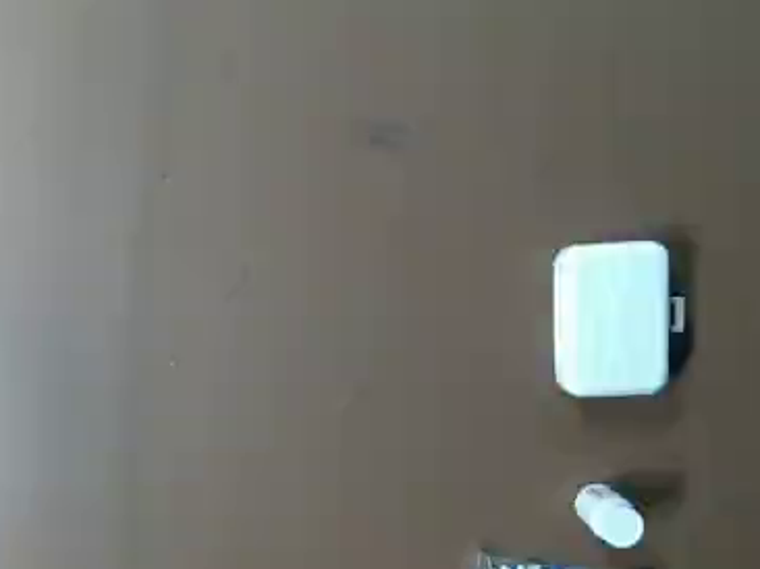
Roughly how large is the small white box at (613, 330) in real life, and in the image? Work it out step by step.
Real size ≈ 10.6 cm
Opposite edges: (613, 244), (613, 395)
Size in pixels = 395 - 244 = 151 px
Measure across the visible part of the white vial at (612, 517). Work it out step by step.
Real size ≈ 5.9 cm
Opposite edges: (583, 488), (639, 543)
Size in pixels = √((639 - 583)² + (543 - 488)²) = 78 px
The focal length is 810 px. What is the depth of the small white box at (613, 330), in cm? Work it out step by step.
Depth = focal length · real size / size in pixels = 810 · 10.6 / 151 = 56.9 cm
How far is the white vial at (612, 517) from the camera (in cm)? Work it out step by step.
Depth = focal length · real size / size in pixels = 810 · 5.9 / 78 = 61.3 cm
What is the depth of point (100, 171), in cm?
59.7
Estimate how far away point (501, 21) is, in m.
0.57
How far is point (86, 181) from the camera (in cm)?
59.8
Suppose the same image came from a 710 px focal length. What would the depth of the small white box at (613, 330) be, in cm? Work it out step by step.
Depth = focal length · real size / size in pixels = 710 · 10.6 / 151 = 49.8 cm
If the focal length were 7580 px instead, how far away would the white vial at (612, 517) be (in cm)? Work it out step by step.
Depth = focal length · real size / size in pixels = 7580 · 5.9 / 78 = 573.4 cm
